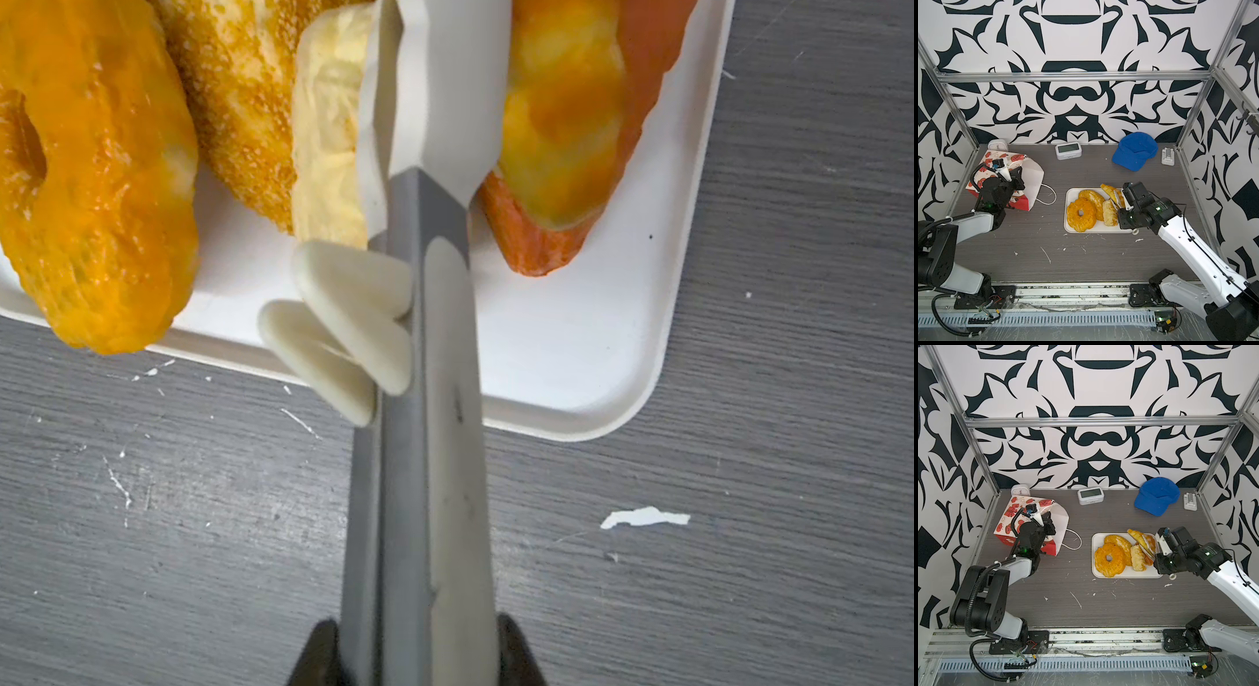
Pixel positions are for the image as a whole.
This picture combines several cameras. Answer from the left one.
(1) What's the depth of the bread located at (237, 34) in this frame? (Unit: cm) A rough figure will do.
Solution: 18cm
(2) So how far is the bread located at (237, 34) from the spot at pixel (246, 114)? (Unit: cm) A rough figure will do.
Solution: 2cm
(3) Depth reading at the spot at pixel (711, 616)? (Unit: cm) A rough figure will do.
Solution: 25cm
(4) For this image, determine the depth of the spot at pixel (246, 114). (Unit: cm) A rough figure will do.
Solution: 19cm
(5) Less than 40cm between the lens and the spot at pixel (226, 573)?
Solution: yes
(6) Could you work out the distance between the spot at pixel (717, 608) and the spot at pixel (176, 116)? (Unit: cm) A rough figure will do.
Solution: 26cm
